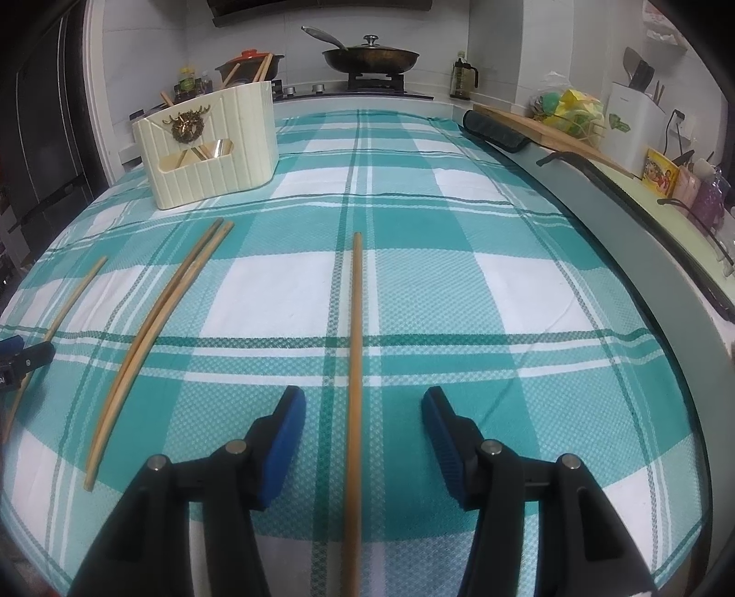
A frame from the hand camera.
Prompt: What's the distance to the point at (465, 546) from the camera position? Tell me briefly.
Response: Roughly 7.5cm from the viewpoint.

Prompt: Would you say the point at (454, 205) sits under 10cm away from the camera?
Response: No.

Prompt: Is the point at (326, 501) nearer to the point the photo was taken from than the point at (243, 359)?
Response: Yes.

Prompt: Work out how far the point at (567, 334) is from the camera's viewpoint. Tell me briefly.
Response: Somewhere near 14.0cm.

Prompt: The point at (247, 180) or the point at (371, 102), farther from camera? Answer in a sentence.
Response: My answer is the point at (371, 102).

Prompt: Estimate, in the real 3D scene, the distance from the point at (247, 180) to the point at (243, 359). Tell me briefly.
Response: Somewhere around 22.3cm.

